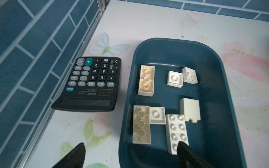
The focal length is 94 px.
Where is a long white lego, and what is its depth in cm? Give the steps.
Position in the image: (177, 131)
Edge pixels: (166, 135), (186, 133)
Size in the image = √((186 − 166)² + (135 − 133)²) = 20 px
Real size ≈ 3.6 cm
Depth = focal length × real size / size in the image = 94 × 3.6 / 20 = 16.9 cm
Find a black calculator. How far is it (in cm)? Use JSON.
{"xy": [93, 83], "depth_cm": 20.6}
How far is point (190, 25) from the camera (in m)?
0.31
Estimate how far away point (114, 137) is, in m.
0.19
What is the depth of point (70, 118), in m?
0.20
